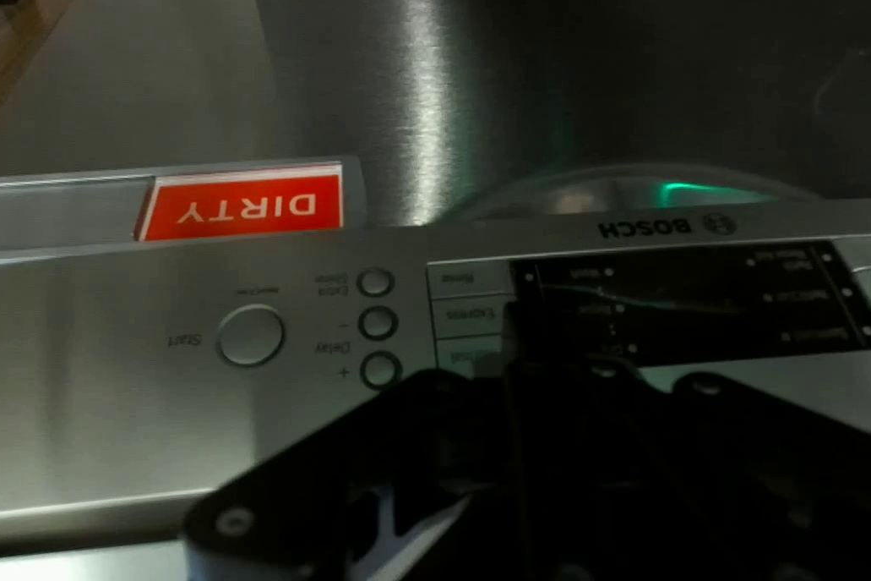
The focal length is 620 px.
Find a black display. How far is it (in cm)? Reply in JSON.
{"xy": [681, 304], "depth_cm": 20.7}
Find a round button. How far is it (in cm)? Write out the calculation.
Location: (249, 330)
Edges: (219, 335), (283, 335)
Size in the image = 283 - 219 = 64 px
Actual size ≈ 2.1 cm
Distance = focal length × actual size / size in the image = 620 × 2.1 / 64 = 20.3 cm
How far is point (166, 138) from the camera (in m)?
0.28
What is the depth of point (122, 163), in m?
0.27
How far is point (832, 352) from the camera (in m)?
0.20
